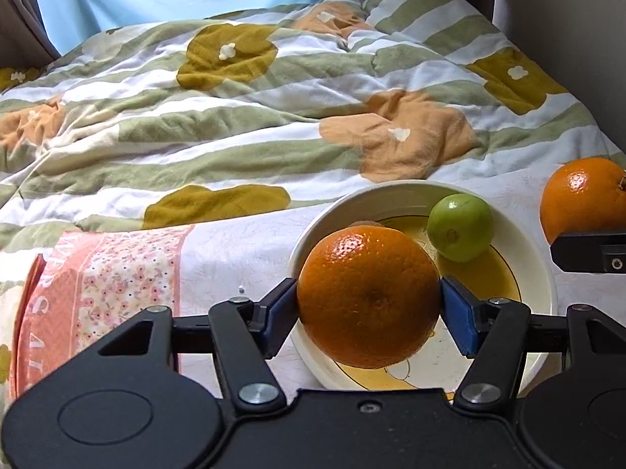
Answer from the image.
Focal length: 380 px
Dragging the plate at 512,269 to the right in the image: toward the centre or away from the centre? away from the centre
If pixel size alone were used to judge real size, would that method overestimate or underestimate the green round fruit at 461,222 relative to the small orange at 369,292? underestimate
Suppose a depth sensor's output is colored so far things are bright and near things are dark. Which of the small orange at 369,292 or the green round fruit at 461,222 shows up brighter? the green round fruit
